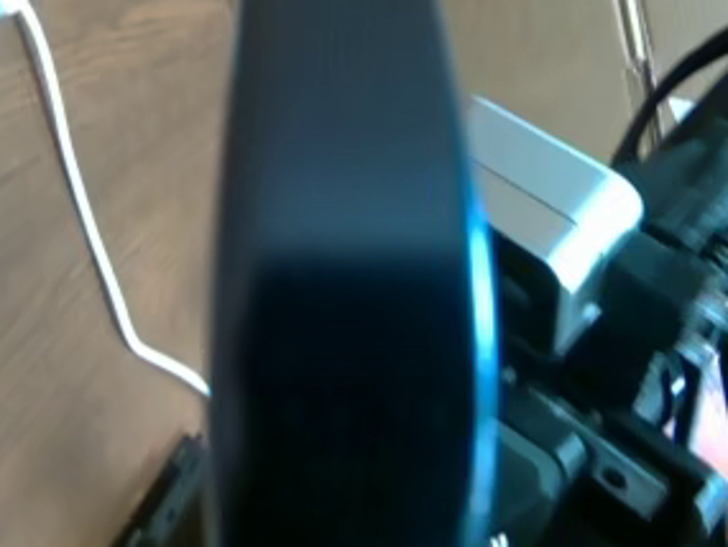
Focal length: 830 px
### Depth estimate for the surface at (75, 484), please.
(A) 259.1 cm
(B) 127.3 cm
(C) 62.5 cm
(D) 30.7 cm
(C) 62.5 cm

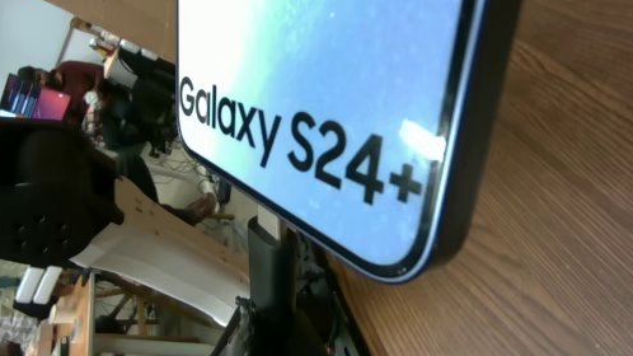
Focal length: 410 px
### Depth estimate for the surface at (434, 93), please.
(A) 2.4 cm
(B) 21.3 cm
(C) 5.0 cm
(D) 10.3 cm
(C) 5.0 cm

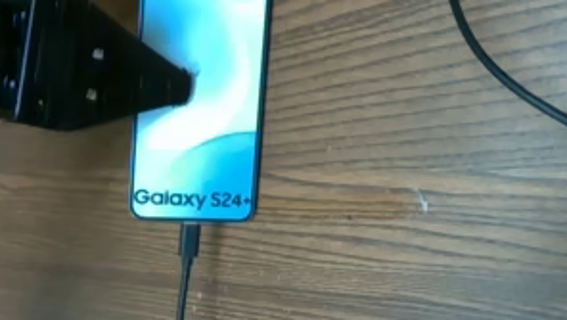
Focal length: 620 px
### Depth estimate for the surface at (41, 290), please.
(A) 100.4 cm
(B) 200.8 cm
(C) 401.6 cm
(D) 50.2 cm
(D) 50.2 cm

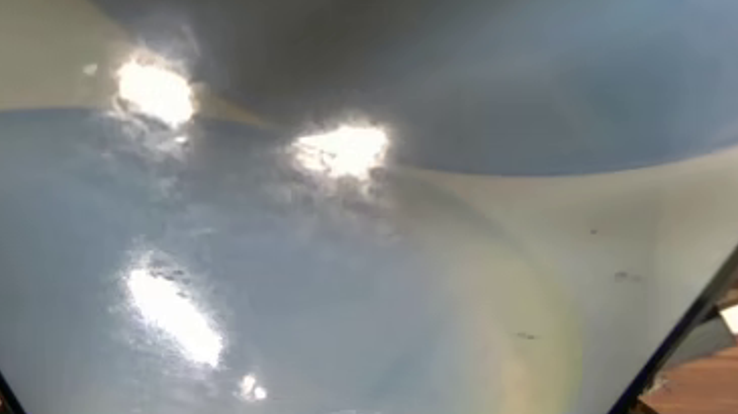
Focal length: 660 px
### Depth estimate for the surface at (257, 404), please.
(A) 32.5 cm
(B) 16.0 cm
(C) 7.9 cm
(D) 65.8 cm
(C) 7.9 cm

